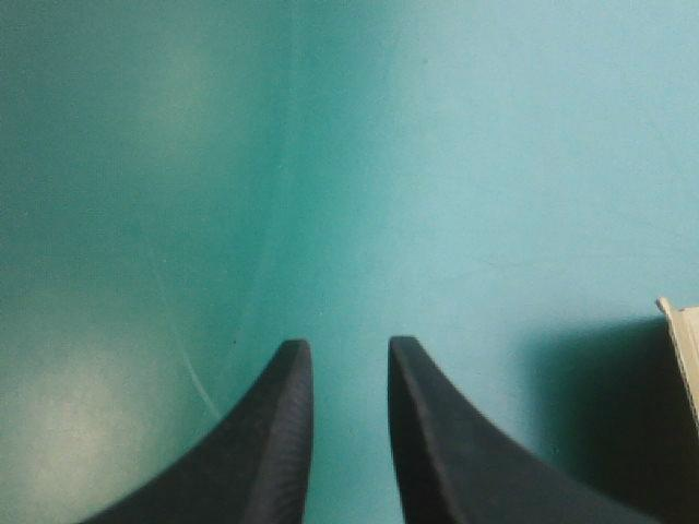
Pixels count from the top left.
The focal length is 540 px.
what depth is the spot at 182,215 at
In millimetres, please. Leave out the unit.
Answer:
277
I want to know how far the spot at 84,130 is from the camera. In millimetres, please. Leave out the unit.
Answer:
287
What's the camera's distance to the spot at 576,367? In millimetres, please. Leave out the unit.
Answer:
268
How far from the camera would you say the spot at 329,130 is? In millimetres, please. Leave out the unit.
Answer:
296
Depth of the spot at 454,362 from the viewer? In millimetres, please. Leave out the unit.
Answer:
264
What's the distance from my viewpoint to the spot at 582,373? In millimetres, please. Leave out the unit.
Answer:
267
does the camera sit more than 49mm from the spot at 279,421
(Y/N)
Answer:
Y
